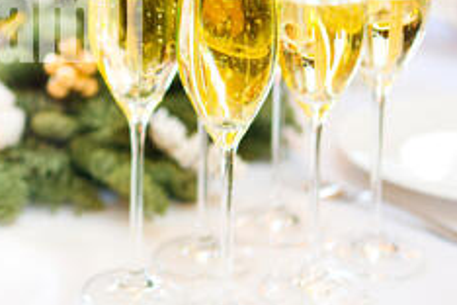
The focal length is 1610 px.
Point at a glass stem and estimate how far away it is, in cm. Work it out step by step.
Position in the image: (137, 188)
Edges: (137, 268), (139, 116)
Size in pixels = sqrt((139 - 137)^2 + (268 - 116)^2) = 152 px
Actual size: about 8.1 cm
Distance = focal length * actual size / size in pixels = 1610 * 8.1 / 152 = 85.8 cm
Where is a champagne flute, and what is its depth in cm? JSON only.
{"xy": [133, 59], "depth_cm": 81.5}
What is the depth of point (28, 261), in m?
0.893
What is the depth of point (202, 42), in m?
0.786
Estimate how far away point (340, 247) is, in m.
0.912
